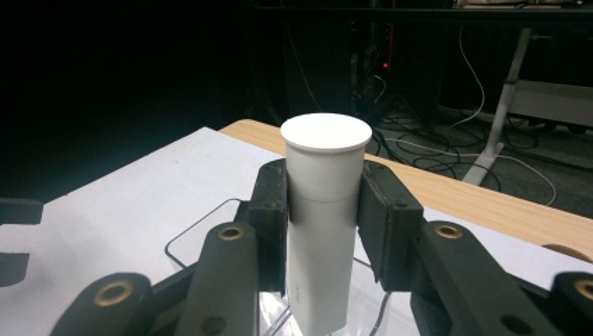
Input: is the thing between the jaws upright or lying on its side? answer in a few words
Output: it's standing upright
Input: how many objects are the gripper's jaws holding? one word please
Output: one
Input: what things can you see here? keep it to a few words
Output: white cylinder-like object, black gripper, table, white sheet, cables
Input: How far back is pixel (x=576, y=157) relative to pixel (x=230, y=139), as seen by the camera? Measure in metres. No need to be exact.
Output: about 0.92 m
